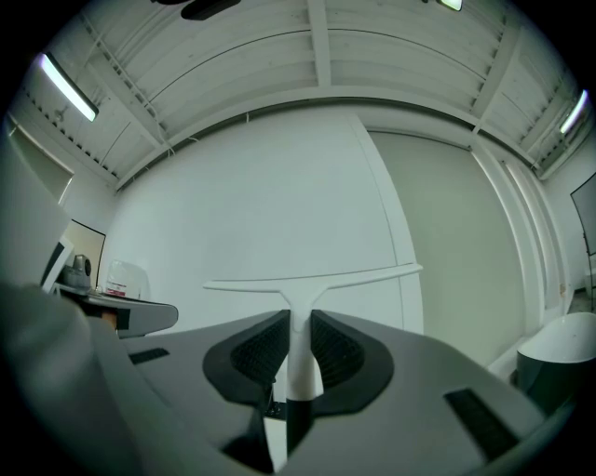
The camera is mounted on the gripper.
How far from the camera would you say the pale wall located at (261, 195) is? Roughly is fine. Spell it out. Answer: Seventy centimetres.
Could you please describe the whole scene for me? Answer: This is a wide fisheye view of a bright indoor room with pale walls, a white beamed ceiling and strip lights. In the foreground, a grey gripper with black pads is around a white T-shaped object. A grey surface with a few items on it is at the left, and a rounded object with a white top and dark lower part is at the right.
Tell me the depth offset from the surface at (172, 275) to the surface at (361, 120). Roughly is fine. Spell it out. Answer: Thirty-four centimetres.
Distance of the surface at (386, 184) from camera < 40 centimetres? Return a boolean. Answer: False
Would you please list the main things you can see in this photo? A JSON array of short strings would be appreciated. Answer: ["white T-shaped object", "black gripper pads", "grey gripper body", "white wall", "pale greenish-grey panel", "ceiling with beams", "ceiling lights", "grey surface with items on it", "rounded white and dark object at right"]
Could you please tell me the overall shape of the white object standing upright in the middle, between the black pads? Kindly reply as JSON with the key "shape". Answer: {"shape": "T-shaped"}
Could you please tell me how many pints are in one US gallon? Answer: Eight pints
